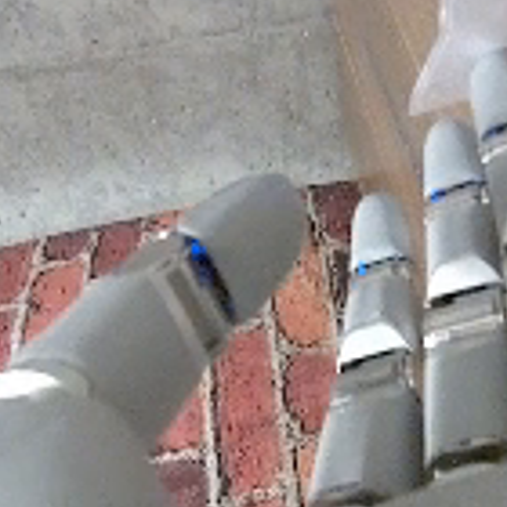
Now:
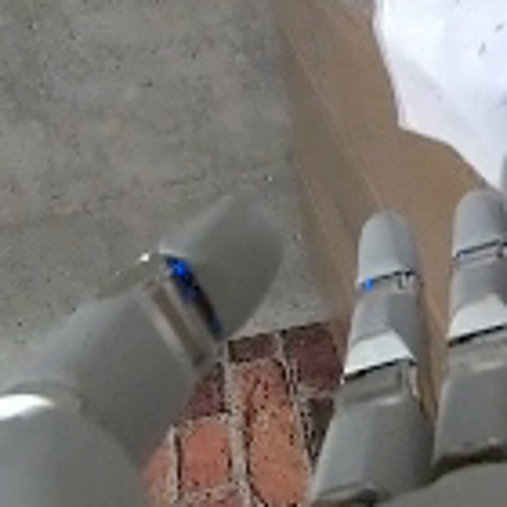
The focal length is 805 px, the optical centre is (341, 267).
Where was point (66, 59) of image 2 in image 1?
out of view
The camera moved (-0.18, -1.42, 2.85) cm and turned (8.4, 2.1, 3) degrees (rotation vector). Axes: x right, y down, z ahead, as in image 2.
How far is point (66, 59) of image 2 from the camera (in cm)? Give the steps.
In image 1: out of view, so can't triangulate
Depth ≈ 87.0 cm
